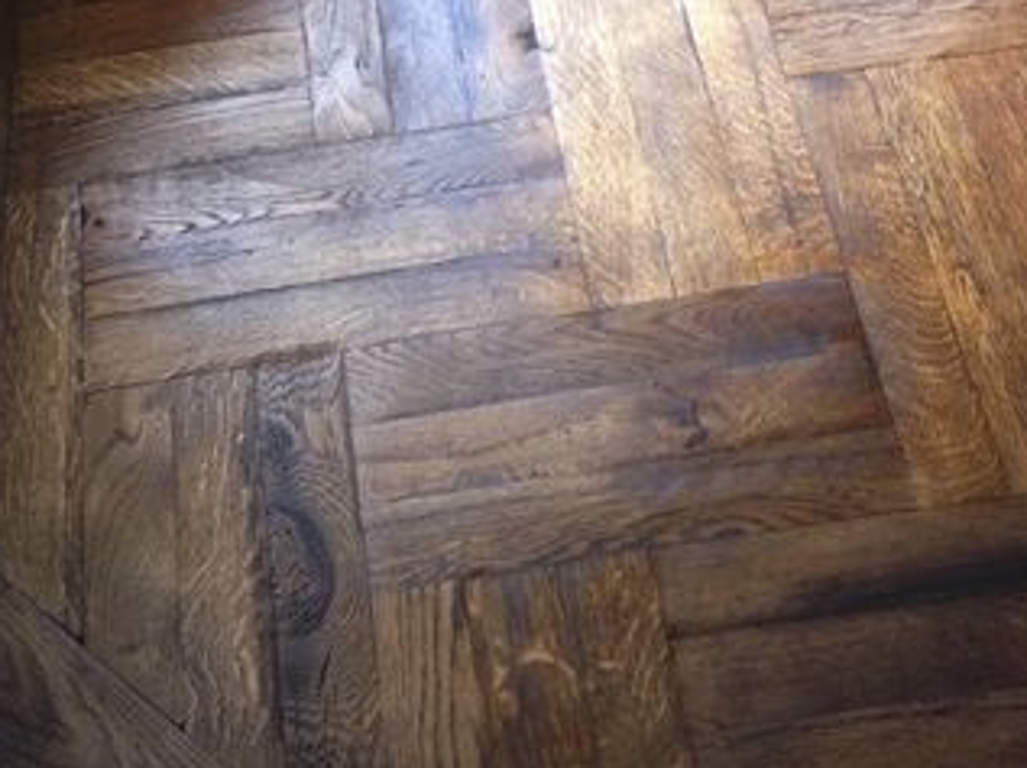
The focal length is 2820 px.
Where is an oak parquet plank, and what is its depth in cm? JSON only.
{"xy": [646, 507], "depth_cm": 207.0}
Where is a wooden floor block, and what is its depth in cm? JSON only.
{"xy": [620, 429], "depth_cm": 211.0}
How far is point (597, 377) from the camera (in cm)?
214.2
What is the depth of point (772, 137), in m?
2.285
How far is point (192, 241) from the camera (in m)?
2.246
